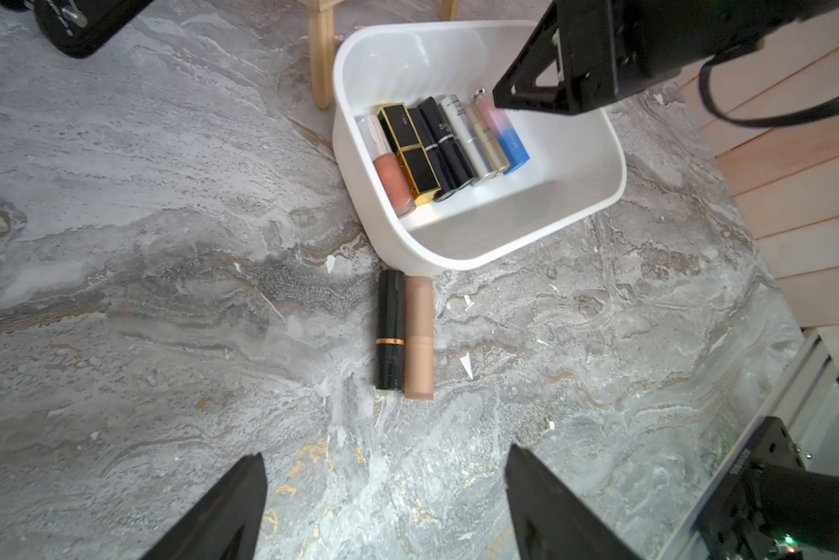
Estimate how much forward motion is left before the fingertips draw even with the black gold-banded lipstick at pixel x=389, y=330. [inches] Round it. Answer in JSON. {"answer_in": 5}
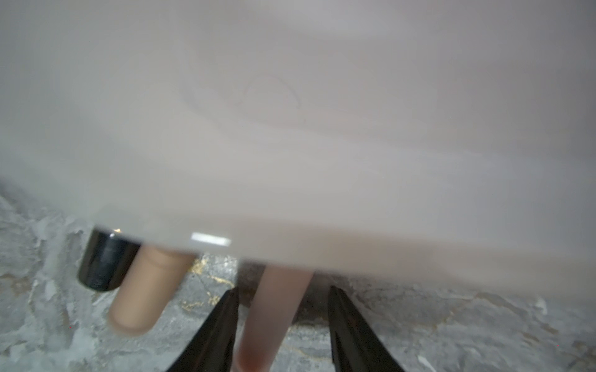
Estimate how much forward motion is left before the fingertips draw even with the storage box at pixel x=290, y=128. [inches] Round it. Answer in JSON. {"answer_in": 1}
